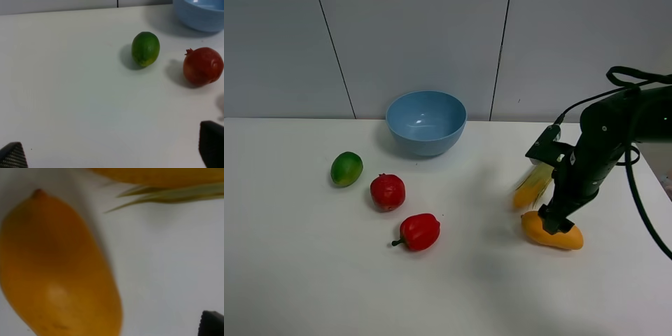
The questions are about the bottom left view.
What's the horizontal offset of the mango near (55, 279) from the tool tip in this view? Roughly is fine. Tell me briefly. Taken left-right from the claw, the mango near (55, 279) is located 2 cm left.
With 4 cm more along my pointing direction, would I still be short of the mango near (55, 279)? No
